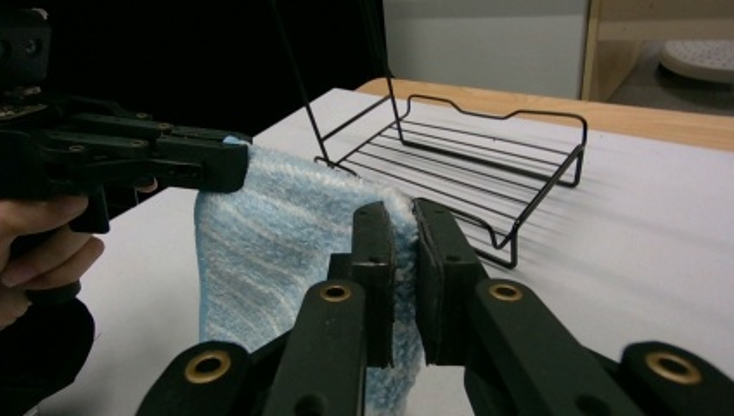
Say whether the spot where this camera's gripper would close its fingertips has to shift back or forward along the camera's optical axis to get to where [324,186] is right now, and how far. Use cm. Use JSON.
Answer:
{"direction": "forward", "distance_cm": 2.5}

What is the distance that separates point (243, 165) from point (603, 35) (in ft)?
4.726

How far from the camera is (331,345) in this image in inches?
2.20

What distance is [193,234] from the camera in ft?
1.333

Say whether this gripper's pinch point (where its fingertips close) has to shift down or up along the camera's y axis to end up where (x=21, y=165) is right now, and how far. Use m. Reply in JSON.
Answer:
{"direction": "up", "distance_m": 0.026}

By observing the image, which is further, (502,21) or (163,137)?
(502,21)

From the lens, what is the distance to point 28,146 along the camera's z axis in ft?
0.497

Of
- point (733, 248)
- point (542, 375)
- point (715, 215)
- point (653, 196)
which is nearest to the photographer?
point (542, 375)

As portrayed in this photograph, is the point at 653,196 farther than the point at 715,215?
Yes

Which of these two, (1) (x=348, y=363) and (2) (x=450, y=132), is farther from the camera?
(2) (x=450, y=132)

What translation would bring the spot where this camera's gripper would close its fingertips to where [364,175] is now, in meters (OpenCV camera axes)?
(-0.010, -0.045, 0.303)

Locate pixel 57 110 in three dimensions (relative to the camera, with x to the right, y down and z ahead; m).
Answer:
(-0.151, -0.049, 0.183)

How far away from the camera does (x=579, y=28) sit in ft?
4.010

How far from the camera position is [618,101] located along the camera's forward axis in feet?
4.858

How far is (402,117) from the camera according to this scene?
481mm

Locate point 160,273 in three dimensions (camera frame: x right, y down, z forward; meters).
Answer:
(-0.202, 0.063, 0.368)

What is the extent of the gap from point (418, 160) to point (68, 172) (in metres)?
0.317

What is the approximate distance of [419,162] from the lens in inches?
16.12

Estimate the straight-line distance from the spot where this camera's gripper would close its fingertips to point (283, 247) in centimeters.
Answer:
5.7

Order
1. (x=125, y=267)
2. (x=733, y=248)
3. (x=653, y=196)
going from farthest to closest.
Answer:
(x=125, y=267), (x=653, y=196), (x=733, y=248)

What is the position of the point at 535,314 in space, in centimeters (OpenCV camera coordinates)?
(2.9, 1.8, 6.3)

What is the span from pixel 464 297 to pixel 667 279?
0.770 ft

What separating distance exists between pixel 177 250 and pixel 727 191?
1.583 feet

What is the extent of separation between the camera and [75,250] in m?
0.202

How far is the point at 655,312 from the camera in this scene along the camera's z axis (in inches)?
8.72

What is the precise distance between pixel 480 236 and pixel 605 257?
87 mm
